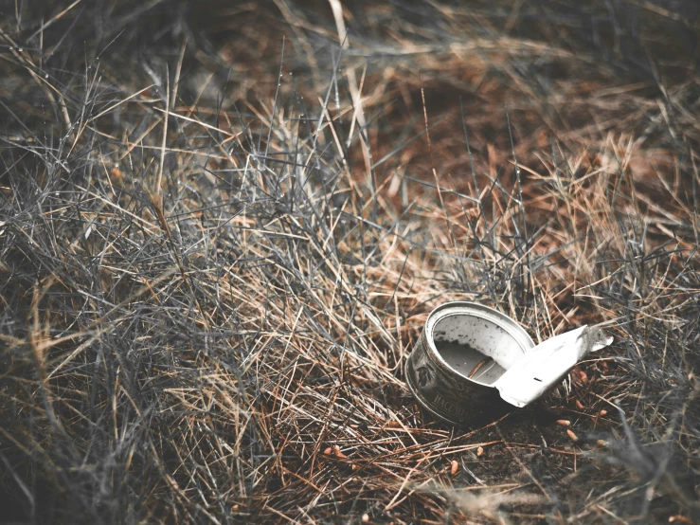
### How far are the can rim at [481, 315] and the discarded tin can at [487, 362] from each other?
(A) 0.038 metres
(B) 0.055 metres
A

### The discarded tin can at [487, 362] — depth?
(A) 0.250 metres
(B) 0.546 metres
B

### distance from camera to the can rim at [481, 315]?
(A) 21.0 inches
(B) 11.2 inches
A

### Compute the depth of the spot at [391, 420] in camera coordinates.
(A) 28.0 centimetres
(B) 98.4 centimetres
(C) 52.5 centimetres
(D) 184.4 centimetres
C

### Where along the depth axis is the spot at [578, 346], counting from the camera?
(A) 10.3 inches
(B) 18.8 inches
B

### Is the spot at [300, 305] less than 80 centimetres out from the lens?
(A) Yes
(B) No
A

